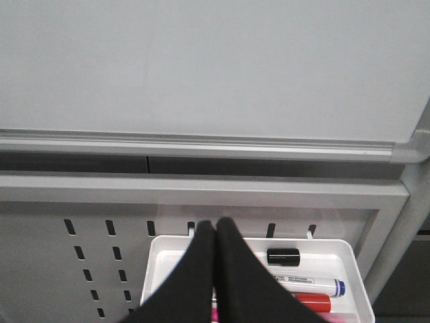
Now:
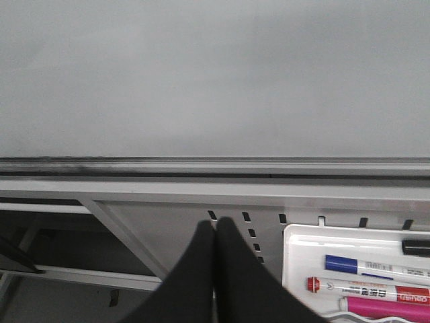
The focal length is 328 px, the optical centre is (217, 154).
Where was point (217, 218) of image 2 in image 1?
[75, 232]
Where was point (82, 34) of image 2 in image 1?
out of view
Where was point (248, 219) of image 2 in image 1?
[113, 231]
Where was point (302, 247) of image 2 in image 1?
[168, 258]
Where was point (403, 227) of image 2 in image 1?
[267, 235]
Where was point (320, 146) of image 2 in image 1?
[187, 123]
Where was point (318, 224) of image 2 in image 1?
[187, 234]
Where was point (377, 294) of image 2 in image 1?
hidden
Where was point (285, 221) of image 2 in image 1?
[153, 233]
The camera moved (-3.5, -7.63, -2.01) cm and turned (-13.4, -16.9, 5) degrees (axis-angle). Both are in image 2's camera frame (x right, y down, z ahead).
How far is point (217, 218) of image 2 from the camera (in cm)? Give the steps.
In image 1: (75, 232)
Lens distortion: small
Without the rotation = (75, 232) rotated by (13.4, 16.9, -5) degrees = (185, 157)
Disparity in y = 157 - 218 = -61 px
Pixels from centre = 157 - 154 = 3 px
Depth = (focal length * move down - pixels from centre * move ahead) / disparity = (328 * (-7.63) - 3 * (-2.01)) / (-61) = (-2502.64 - (-6.03)) / (-61) = -2496.61 / (-61) = 40.9 cm
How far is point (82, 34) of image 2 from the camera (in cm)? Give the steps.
In image 1: out of view, so can't triangulate
Depth ≈ 20.6 cm
